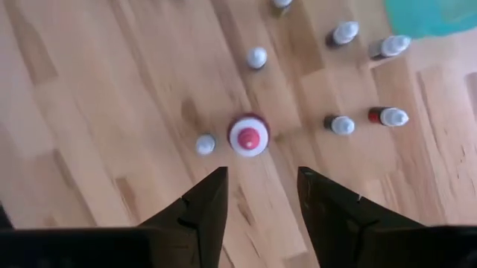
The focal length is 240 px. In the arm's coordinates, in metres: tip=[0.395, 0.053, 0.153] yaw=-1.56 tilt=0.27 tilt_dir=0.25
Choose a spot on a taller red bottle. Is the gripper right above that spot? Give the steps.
Taller red bottle: at (248, 135)
Spot straight below the gripper: (263, 152)
Offset right in the image ≈ -0.011 m
Offset up in the image ≈ 0.013 m
Image right, in the arm's axes = (cos(yaw), sin(yaw)) = (cos(-1.56), sin(-1.56)) = (0.011, -1.000)
Image up, in the arm's axes = (-sin(yaw), cos(yaw)) = (1.000, 0.011)
Move = offset right × image right + offset up × image up = -0.011 × (0.011, -1.000) + 0.013 × (1.000, 0.011) = (0.013, 0.011) m
Target = tip + move = (0.395, 0.053) + (0.013, 0.011) = (0.408, 0.064) m
Distance to move = √(0.013² + 0.011²) = 0.017 m
Lined up (within 0.02 m)? 0.017 < 0.02, so yes
